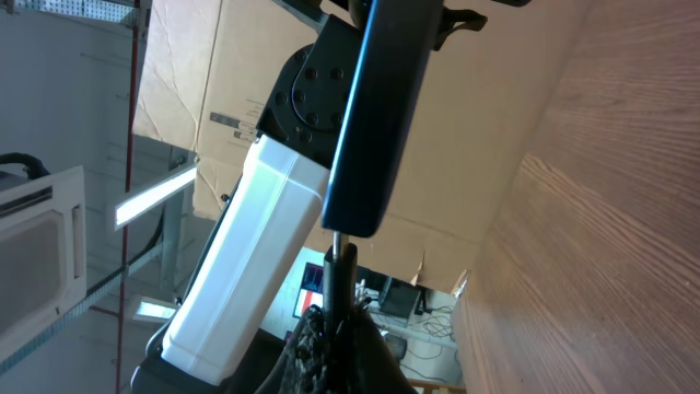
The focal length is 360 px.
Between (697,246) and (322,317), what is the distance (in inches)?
15.37

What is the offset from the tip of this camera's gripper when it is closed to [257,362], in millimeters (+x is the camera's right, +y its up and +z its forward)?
(-76, -109, 208)

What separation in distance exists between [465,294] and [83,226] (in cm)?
258.4

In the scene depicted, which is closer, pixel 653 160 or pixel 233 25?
pixel 653 160

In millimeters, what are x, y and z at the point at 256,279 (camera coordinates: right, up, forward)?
(-60, -56, 236)

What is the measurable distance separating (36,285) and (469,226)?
258.3 cm

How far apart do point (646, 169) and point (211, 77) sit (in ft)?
2.403

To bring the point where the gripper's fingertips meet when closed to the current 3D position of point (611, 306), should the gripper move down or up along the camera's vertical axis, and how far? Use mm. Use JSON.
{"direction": "down", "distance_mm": 85}

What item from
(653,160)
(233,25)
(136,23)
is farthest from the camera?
(136,23)

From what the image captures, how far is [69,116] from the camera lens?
2711mm

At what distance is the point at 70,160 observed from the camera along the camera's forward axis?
282.5 cm

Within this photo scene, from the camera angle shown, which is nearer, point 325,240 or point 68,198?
point 325,240

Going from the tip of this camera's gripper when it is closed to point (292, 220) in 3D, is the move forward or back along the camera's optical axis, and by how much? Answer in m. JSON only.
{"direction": "forward", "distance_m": 0.128}

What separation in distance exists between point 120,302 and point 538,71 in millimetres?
4068

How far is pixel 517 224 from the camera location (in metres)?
0.642

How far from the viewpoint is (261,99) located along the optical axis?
0.731 meters

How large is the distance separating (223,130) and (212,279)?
585mm

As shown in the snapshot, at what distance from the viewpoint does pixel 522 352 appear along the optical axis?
0.509 metres

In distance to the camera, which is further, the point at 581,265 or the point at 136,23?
the point at 136,23

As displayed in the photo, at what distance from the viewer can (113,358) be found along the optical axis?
12.391 feet

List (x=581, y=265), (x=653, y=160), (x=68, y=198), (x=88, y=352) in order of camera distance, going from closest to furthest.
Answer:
1. (x=653, y=160)
2. (x=581, y=265)
3. (x=68, y=198)
4. (x=88, y=352)

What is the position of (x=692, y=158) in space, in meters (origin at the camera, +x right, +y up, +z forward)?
(0.338, 0.036, 0.343)

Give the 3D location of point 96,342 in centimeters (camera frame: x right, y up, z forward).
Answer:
(-250.5, -146.9, 352.1)

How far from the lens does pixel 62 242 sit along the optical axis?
7.339 ft

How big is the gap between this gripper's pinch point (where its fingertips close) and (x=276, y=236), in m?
0.139

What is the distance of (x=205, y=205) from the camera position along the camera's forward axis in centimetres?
82.6

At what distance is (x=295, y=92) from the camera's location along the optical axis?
0.651ft
